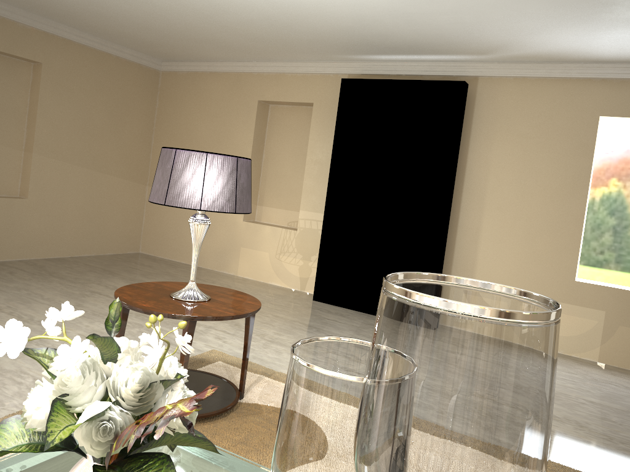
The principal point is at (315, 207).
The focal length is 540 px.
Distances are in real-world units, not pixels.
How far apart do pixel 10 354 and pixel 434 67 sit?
452 centimetres

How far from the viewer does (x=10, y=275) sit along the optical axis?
4.70m

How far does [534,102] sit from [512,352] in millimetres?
4408

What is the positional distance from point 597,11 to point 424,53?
1624 millimetres

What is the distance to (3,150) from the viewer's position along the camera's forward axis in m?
5.23

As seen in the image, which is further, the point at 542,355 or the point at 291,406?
the point at 291,406

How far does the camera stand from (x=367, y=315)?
4.91 meters

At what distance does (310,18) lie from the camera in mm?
4172

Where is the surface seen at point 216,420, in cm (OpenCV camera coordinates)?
(-44, 95, 242)

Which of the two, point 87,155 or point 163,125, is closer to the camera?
point 87,155

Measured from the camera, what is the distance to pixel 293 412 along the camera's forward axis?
0.91 metres

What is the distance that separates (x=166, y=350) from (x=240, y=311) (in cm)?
133

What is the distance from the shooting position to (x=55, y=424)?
964mm

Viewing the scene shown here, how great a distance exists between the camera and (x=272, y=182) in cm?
610

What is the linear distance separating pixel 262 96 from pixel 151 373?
506 cm

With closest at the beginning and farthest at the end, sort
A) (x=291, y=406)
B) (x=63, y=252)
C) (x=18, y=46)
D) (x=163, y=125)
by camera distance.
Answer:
(x=291, y=406)
(x=18, y=46)
(x=63, y=252)
(x=163, y=125)

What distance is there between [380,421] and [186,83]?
623 cm

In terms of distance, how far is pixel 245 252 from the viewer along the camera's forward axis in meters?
5.97

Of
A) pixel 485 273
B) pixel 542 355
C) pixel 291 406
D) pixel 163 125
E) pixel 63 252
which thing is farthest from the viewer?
pixel 163 125

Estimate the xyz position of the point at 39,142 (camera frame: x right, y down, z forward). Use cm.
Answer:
(-273, -64, 538)

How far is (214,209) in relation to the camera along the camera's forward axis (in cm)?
234

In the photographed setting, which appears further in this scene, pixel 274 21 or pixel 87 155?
pixel 87 155

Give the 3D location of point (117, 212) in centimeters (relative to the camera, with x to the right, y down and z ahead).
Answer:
(-230, 6, 634)
